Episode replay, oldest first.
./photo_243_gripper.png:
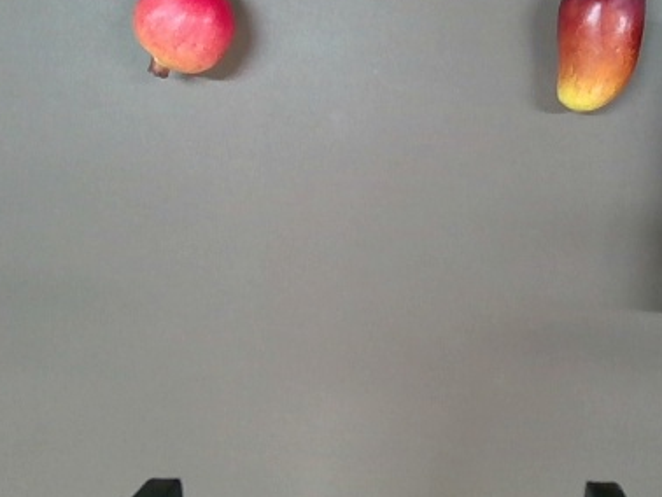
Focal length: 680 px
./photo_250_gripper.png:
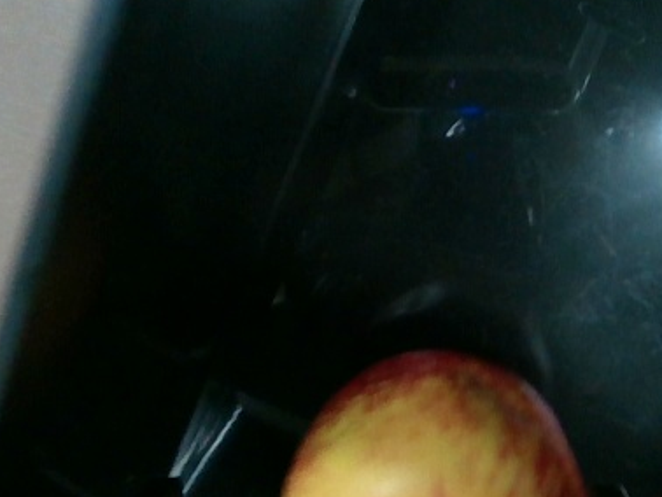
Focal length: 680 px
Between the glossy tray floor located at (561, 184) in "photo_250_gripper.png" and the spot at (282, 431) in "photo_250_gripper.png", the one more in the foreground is the glossy tray floor located at (561, 184) in "photo_250_gripper.png".
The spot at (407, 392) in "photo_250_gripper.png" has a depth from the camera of 146 mm.
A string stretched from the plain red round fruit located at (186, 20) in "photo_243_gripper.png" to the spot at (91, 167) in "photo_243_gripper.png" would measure 182 mm.
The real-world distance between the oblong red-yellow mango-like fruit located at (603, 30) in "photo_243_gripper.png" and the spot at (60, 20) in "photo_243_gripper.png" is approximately 461 mm.
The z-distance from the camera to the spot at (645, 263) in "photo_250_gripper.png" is 174 mm.
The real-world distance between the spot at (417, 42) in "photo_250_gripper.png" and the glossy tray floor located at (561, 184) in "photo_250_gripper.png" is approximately 53 mm.
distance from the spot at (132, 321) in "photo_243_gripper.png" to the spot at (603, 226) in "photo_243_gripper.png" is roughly 447 mm
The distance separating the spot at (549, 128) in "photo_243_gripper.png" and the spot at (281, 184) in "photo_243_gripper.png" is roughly 242 mm.
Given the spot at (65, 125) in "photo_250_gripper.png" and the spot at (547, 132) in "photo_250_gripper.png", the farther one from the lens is the spot at (65, 125) in "photo_250_gripper.png".
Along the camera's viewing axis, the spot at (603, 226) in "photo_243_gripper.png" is 577 mm out.
